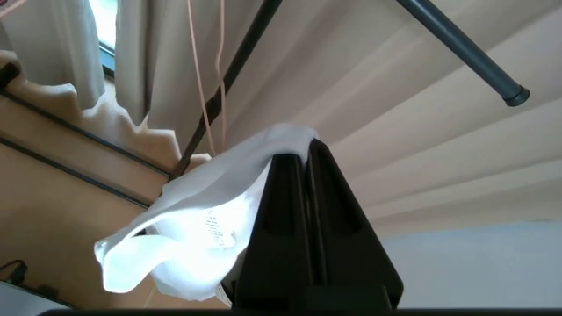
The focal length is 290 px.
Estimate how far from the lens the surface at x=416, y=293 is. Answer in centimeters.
109.0 cm.
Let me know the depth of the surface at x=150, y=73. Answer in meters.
Depth: 0.906 m.
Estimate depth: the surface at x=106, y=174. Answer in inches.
Close to 46.5 in.
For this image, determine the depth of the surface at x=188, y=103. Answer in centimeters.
Estimated at 107.2 cm.
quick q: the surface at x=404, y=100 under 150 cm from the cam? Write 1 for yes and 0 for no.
1
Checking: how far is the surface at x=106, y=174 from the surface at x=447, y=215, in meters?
The distance is about 1.350 m.
